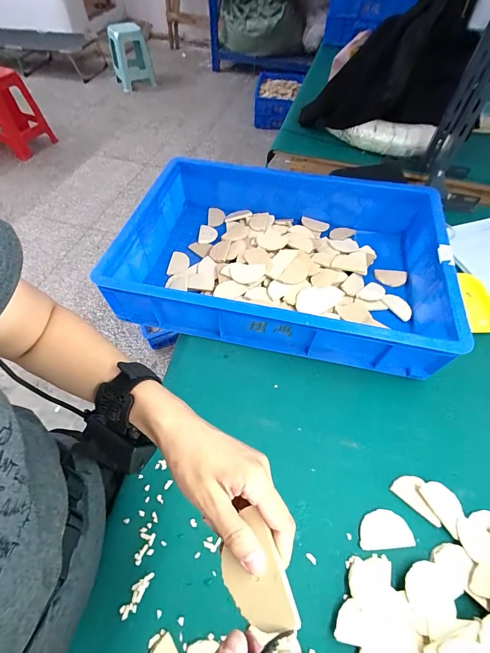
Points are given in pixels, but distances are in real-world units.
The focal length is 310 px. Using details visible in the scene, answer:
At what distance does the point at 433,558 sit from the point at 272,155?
3.619ft

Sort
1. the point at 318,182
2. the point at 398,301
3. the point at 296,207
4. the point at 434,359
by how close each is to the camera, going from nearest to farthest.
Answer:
the point at 434,359 < the point at 398,301 < the point at 318,182 < the point at 296,207

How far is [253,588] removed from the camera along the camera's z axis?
20.5 centimetres

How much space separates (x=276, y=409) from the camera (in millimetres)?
517

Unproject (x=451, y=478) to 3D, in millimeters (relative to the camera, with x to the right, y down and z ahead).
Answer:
(308, 227, 460)

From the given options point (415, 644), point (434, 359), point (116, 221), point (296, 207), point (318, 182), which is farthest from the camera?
point (116, 221)

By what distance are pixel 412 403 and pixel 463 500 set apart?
0.483 feet

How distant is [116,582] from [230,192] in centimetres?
78.5

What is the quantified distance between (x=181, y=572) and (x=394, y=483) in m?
0.316

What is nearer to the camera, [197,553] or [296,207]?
[197,553]

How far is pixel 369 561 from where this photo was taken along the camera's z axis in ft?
1.298

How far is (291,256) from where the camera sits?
64.1 centimetres

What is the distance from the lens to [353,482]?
456 millimetres

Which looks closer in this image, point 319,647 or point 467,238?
point 319,647

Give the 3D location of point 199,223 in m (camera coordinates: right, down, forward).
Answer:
(-0.115, -0.263, 0.788)

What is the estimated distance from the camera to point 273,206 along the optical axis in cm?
80.2

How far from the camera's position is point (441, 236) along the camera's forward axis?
1.929 feet

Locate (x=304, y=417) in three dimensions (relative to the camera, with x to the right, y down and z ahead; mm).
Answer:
(99, 151, 510)

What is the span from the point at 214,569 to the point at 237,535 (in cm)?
25.4

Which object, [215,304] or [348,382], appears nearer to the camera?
[215,304]

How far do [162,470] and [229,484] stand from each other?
0.898 feet

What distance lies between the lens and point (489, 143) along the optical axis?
1.081 m

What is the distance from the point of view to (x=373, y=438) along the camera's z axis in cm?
49.2
